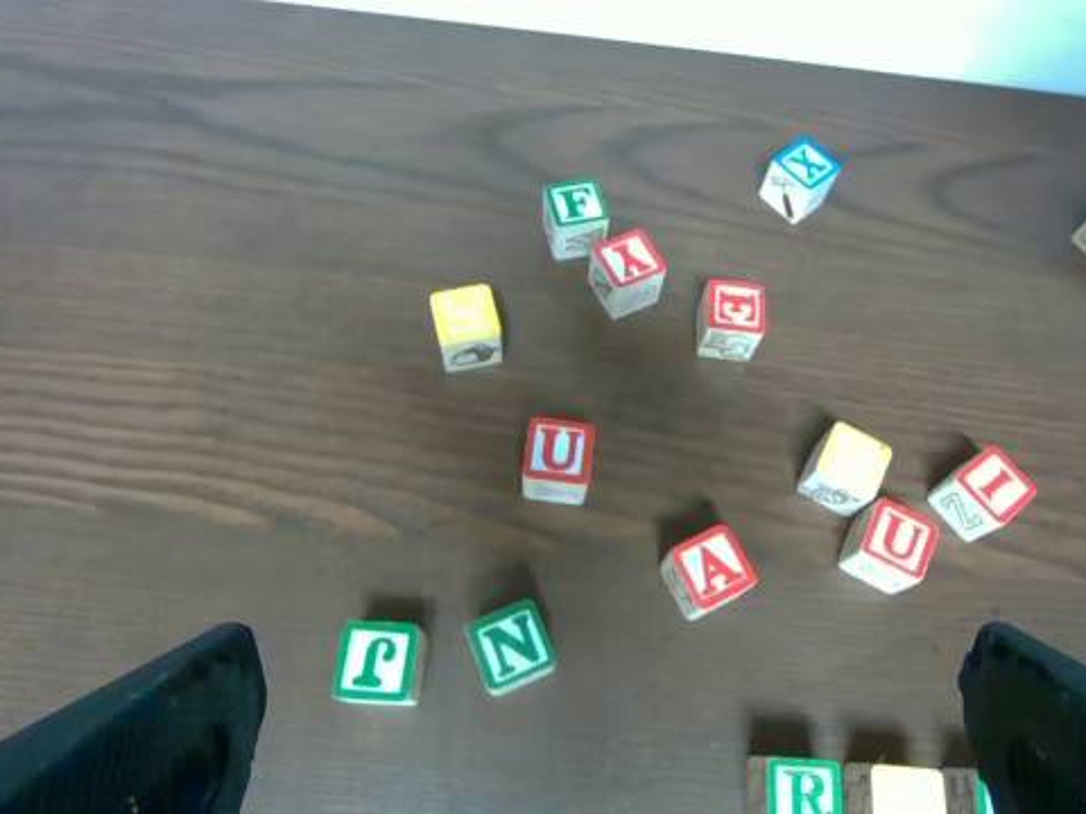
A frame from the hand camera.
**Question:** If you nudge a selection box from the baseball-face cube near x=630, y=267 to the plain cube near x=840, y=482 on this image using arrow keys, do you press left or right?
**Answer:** right

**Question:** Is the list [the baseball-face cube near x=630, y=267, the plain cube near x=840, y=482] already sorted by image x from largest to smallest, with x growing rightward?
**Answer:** no

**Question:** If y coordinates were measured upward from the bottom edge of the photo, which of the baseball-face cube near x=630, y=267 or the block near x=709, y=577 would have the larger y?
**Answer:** the baseball-face cube

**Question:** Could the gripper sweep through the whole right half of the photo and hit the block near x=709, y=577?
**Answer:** yes

